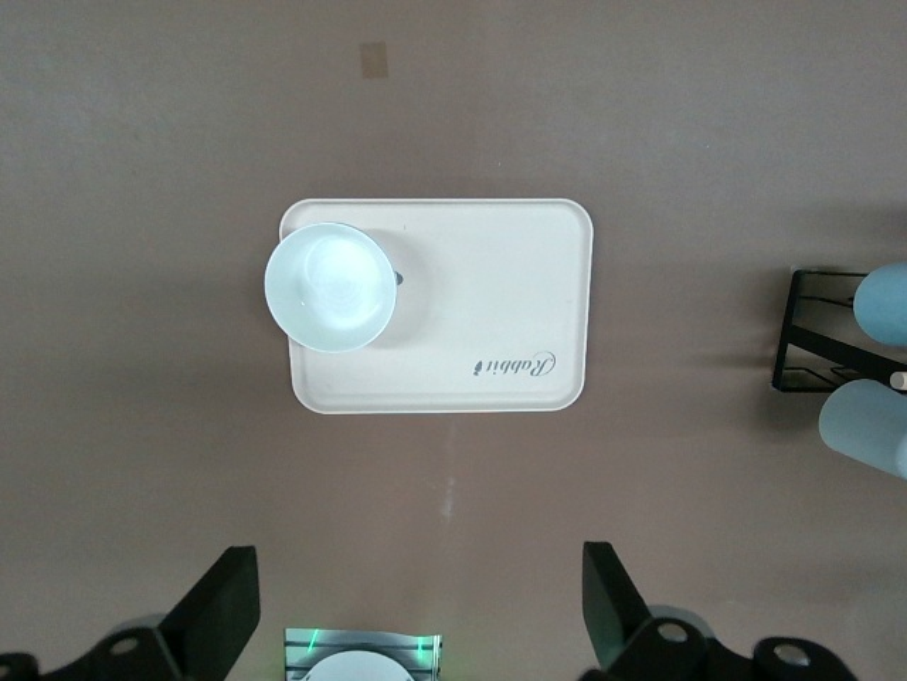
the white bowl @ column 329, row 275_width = 0.119 m
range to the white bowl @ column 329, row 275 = 0.536 m
